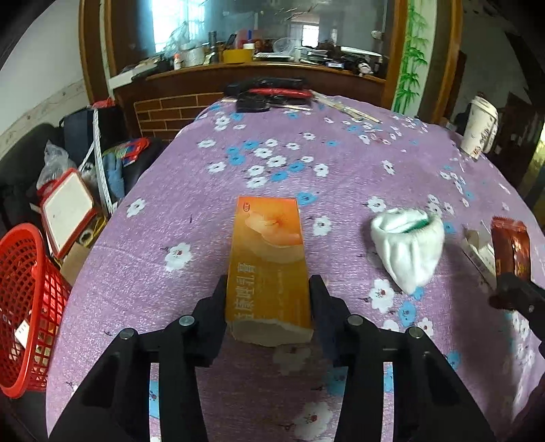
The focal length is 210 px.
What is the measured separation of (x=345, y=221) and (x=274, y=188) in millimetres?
77

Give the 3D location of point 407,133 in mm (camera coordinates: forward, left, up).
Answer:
(378, -317, 217)

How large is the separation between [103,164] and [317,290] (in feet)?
3.055

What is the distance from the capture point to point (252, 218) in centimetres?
14.4

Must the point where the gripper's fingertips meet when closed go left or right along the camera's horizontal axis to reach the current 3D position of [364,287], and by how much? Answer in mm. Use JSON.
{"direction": "right", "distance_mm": 69}

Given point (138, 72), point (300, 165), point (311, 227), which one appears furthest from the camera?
point (138, 72)

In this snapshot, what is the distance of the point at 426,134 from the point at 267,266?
1.900ft

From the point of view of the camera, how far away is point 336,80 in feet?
1.846

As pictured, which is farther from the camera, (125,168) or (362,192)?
(125,168)

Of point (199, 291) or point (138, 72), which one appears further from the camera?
point (138, 72)

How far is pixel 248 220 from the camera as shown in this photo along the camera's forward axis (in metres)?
0.142

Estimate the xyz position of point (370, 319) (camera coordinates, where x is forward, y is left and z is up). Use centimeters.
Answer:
(12.3, -6.9, -6.5)

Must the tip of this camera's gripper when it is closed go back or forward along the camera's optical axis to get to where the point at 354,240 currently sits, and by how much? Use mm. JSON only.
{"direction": "forward", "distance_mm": 38}

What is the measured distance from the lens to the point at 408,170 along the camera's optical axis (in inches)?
10.05

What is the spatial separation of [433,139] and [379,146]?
28.0 cm

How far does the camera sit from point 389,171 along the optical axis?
0.803 feet

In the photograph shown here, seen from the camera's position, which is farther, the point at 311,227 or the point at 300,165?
the point at 300,165

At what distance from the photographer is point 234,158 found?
0.246 m

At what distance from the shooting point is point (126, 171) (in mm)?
648

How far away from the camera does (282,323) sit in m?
0.093

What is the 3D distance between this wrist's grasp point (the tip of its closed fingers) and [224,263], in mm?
40

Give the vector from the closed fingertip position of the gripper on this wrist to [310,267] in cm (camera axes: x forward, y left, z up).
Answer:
(2.0, -2.9, 0.5)

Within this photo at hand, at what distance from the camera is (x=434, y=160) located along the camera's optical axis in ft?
0.989

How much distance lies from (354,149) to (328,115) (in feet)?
0.501

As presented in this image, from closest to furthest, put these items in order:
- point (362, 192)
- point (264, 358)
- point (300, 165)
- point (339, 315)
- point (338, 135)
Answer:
point (339, 315) → point (264, 358) → point (362, 192) → point (300, 165) → point (338, 135)

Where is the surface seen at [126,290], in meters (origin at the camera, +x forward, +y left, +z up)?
(0.126, 0.110, -0.049)

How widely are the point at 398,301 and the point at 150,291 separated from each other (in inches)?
7.29
